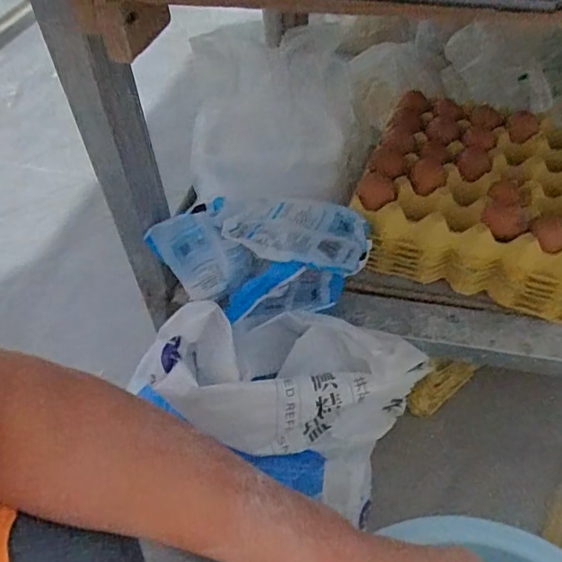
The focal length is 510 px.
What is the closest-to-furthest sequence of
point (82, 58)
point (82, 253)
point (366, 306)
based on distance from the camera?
point (82, 58) < point (366, 306) < point (82, 253)

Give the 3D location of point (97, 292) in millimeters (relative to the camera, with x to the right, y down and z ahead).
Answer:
(-356, 19, 1027)

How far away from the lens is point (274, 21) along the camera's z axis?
1.523 feet

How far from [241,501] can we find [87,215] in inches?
36.50

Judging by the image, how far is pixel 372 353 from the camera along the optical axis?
520 mm

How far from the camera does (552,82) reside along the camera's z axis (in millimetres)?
722

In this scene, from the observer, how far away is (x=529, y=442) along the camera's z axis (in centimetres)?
74.8

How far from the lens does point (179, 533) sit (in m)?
0.321

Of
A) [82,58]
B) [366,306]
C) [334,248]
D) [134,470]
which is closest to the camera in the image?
[134,470]

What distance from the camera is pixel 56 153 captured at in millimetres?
1228

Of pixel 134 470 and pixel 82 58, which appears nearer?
pixel 134 470

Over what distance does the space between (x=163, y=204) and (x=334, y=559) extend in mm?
367

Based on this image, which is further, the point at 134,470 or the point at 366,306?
the point at 366,306

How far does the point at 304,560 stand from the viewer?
31.2cm

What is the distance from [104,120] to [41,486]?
0.944ft

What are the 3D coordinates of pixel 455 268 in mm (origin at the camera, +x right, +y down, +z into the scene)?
(203, -14, 577)

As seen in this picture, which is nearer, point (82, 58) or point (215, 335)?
point (82, 58)

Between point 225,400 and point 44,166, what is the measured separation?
0.957 metres

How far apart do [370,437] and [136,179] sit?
38.8 cm

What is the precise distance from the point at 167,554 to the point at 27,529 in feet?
1.350

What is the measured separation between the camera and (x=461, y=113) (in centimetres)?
67.7

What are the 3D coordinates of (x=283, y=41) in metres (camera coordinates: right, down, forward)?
(0.002, -0.247, 0.509)

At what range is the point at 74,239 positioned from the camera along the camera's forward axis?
110.2 cm
